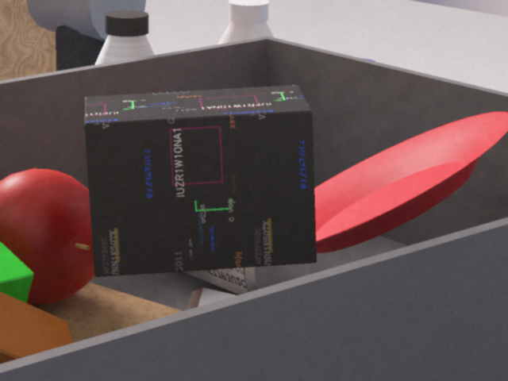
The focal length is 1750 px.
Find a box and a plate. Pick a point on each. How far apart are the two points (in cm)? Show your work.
Box: pixel (201, 180), depth: about 88.6 cm
Plate: pixel (402, 181), depth: about 102.8 cm
Difference across the image: about 11.4 cm
Depth difference = 102.8 - 88.6 = 14.2 cm
Distance = sqrt(difference across the image^2 + depth difference^2) = sqrt(11.4^2 + 14.2^2) = 18.2 cm
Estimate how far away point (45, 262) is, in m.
0.950
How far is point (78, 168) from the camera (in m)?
1.151
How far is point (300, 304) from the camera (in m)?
0.746
